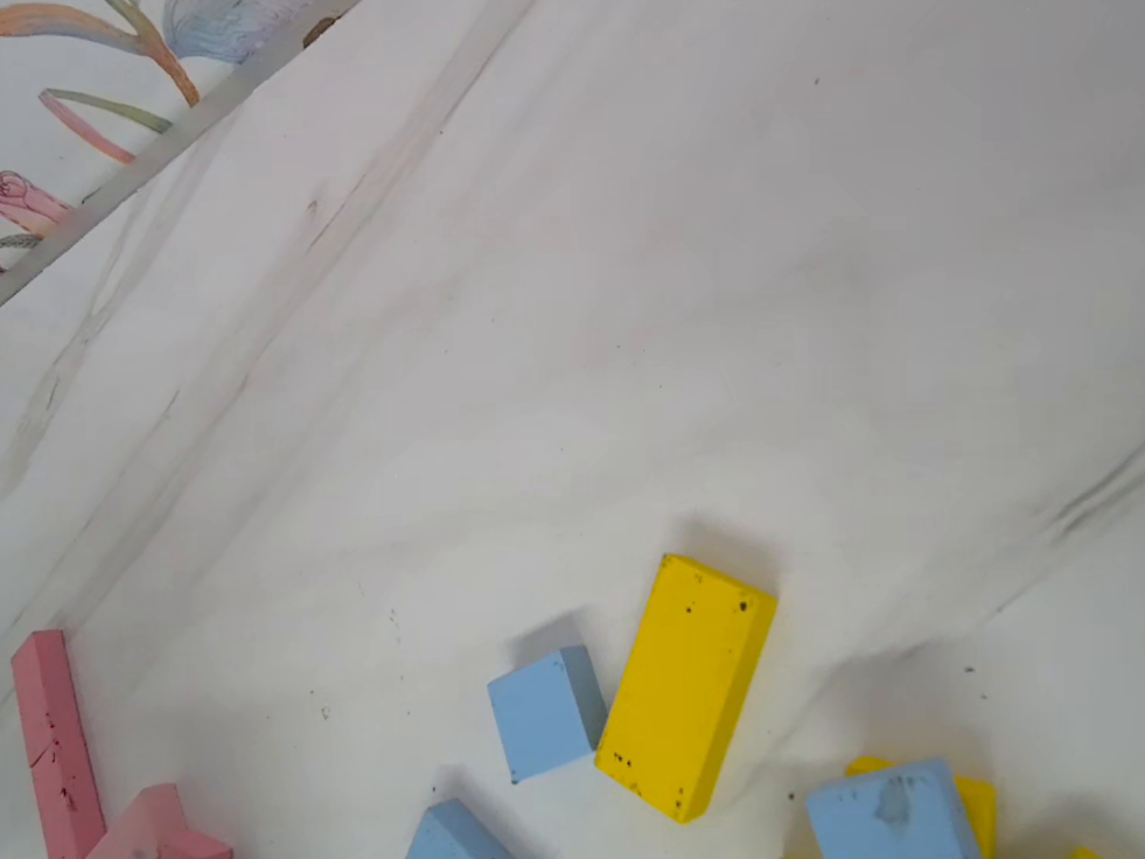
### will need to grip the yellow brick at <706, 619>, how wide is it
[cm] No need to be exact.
approx. 3 centimetres

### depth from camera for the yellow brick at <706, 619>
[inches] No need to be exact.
approx. 8 inches

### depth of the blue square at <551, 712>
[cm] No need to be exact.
approx. 23 centimetres

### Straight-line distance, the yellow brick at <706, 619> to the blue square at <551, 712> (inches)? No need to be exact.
approx. 2 inches

